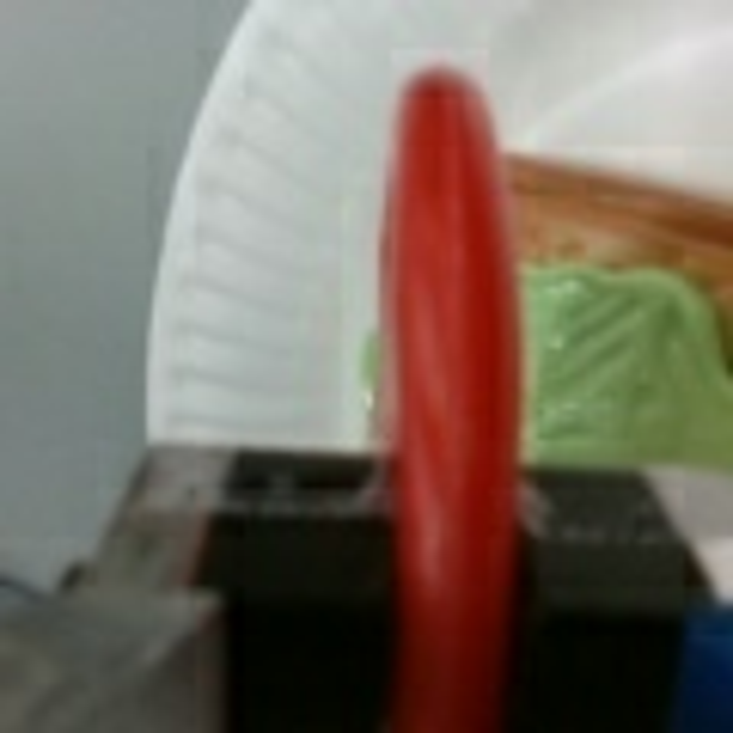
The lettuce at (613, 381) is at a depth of 11.4 centimeters.
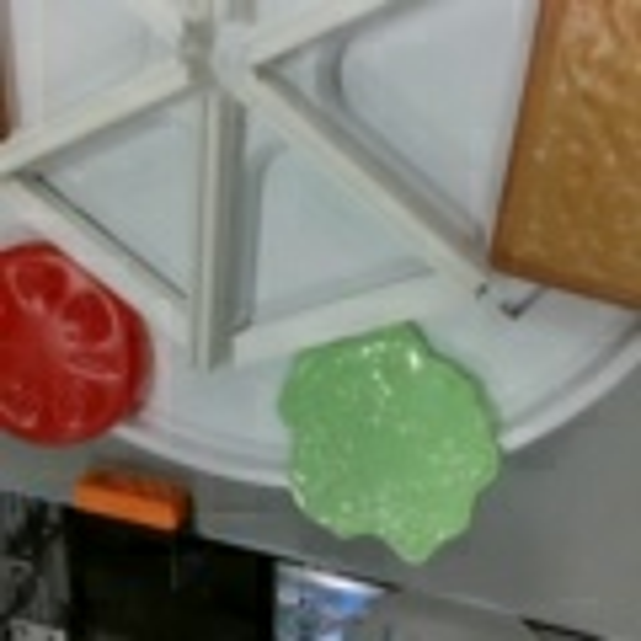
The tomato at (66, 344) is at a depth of 26.9 centimeters.
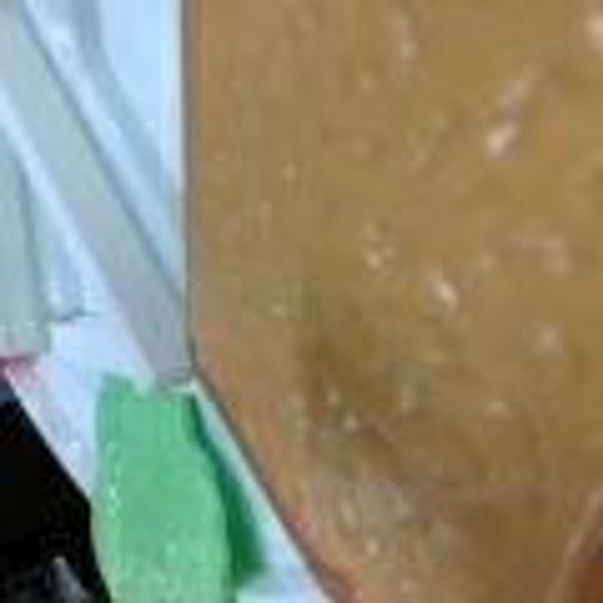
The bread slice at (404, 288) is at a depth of 6.1 centimeters.
